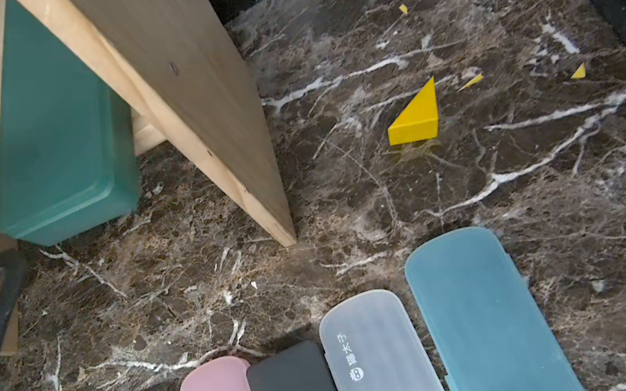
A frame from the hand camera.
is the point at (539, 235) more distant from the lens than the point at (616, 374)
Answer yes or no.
Yes

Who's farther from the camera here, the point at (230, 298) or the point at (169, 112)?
The point at (230, 298)

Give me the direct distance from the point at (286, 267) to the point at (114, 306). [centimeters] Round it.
Around 21 cm

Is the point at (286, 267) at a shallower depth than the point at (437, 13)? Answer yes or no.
Yes

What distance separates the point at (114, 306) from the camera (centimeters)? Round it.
Around 42 cm

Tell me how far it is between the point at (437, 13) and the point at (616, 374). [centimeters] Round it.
Around 33 cm

